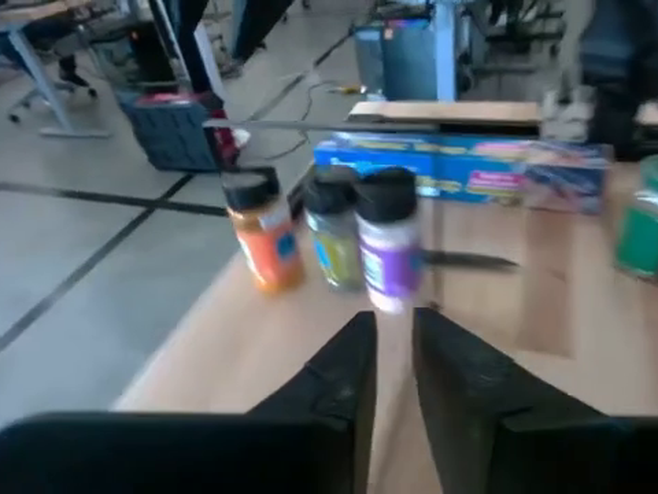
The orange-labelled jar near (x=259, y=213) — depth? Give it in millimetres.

The depth is 350 mm.

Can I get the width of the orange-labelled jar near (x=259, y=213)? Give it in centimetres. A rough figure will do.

It's about 5 cm across.

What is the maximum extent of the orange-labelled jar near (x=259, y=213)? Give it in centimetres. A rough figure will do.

Approximately 11 cm.

